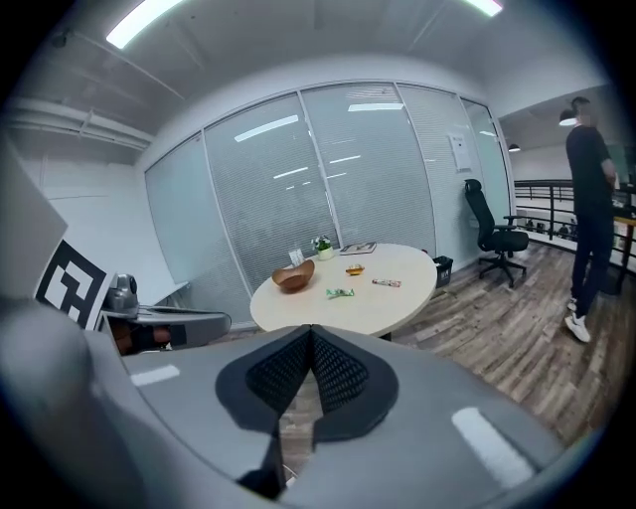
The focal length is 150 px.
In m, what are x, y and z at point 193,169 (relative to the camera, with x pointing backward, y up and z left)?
(-1.230, 0.901, 1.341)

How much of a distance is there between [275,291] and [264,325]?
285 millimetres

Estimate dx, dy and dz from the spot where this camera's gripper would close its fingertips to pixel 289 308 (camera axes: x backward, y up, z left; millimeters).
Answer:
(-470, -173, 103)

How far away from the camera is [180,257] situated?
1.459 m

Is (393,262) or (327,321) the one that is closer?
(327,321)

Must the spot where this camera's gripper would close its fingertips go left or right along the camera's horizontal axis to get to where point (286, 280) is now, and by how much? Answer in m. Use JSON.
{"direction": "left", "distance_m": 0.130}

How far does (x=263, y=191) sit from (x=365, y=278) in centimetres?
120.7

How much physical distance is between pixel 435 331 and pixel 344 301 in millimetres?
1040

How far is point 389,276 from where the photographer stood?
0.597 m

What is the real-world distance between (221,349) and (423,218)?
1803 millimetres

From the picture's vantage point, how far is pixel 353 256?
975mm

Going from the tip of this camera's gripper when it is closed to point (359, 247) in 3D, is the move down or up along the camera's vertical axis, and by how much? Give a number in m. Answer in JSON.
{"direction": "up", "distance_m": 0.092}

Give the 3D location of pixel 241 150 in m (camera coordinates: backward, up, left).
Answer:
(-1.217, 1.000, 0.735)

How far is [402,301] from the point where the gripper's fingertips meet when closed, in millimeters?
432

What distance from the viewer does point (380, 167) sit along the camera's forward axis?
1255 millimetres

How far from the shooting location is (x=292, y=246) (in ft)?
4.715

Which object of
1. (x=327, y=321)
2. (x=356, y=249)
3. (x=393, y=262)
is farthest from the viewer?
(x=356, y=249)

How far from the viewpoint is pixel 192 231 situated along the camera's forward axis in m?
1.389

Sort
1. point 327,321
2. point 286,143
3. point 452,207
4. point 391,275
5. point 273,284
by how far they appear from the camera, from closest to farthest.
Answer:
point 327,321 → point 391,275 → point 273,284 → point 286,143 → point 452,207

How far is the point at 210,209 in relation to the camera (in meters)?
1.341

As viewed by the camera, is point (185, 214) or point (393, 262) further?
point (185, 214)

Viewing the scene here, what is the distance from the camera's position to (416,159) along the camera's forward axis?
122.6 centimetres

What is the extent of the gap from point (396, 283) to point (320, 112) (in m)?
1.595

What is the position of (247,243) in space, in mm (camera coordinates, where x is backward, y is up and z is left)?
(-1437, 95, 698)

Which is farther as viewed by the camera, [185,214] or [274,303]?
[185,214]

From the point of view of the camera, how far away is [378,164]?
1248 millimetres

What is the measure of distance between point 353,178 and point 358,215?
0.346 meters
